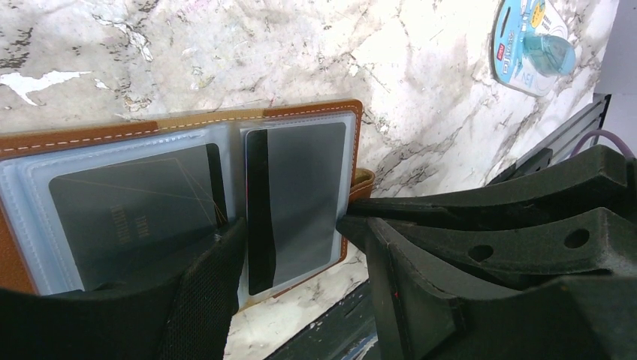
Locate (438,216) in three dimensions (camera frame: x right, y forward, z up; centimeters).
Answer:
(5.8, 16.2, -1.6)

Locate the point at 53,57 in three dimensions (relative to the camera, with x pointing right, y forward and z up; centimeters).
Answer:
(-8.0, 9.6, 3.8)

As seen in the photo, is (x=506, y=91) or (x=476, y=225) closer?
(x=476, y=225)

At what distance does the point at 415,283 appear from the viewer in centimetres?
7.8

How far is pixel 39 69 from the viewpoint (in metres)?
0.09

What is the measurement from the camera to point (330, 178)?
16.8 centimetres

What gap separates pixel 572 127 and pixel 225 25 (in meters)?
0.53

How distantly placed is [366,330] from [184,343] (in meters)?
0.22

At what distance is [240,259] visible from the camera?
137mm

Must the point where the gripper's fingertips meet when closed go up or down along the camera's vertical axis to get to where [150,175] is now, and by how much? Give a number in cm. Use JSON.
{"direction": "up", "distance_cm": 2.2}

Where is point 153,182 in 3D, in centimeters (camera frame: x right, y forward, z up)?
(-5.9, 11.4, 0.1)

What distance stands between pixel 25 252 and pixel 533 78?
0.39 m

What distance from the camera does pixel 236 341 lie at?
0.587 feet

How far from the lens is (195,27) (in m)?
0.12

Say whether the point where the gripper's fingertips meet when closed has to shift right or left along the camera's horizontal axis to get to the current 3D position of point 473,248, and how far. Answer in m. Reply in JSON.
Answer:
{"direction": "right", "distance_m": 0.069}

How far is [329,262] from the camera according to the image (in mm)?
193

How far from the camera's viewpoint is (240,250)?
138 mm

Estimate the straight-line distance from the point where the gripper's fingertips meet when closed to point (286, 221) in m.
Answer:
0.01

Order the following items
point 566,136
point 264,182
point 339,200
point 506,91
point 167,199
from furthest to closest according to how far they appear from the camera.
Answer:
point 566,136
point 506,91
point 339,200
point 264,182
point 167,199

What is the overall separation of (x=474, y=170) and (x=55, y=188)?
1.003 ft

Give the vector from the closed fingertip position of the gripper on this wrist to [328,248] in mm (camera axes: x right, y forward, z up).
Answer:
(11, 38, -19)

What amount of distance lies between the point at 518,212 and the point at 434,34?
0.13 meters

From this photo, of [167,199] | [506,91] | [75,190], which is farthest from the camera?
[506,91]

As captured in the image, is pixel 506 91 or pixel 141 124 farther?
pixel 506 91

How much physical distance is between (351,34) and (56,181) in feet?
0.45

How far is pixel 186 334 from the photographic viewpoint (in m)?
0.08

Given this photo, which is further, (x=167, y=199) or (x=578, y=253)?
(x=167, y=199)
